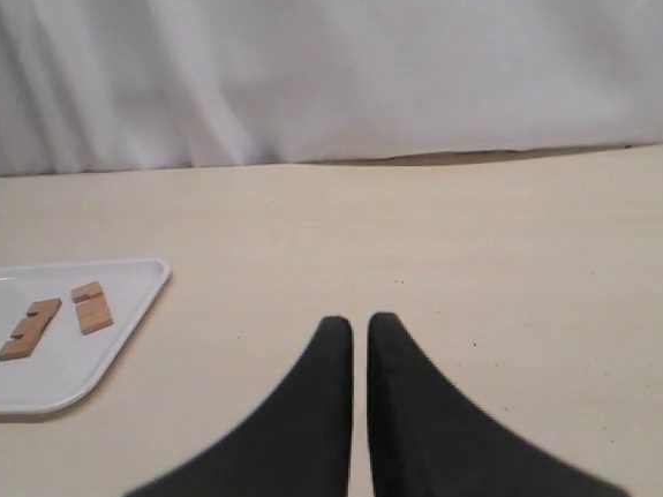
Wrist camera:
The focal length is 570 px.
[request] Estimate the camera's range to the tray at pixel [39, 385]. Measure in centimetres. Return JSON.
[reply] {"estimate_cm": 44.6}
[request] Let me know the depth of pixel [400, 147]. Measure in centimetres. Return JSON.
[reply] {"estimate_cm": 69.6}
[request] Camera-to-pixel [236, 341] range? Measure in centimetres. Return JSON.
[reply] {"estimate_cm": 45.8}
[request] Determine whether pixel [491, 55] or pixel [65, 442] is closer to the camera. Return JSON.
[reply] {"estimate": "pixel [65, 442]"}
